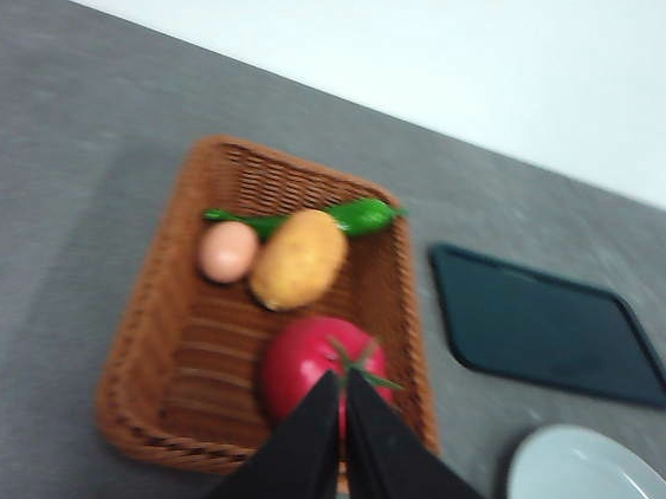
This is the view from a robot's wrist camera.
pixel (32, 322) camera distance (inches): 14.0
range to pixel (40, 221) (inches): 16.3
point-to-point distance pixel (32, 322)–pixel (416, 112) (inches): 23.5
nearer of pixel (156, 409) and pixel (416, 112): pixel (156, 409)
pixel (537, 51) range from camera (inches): 29.1
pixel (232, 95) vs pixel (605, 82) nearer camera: pixel (232, 95)
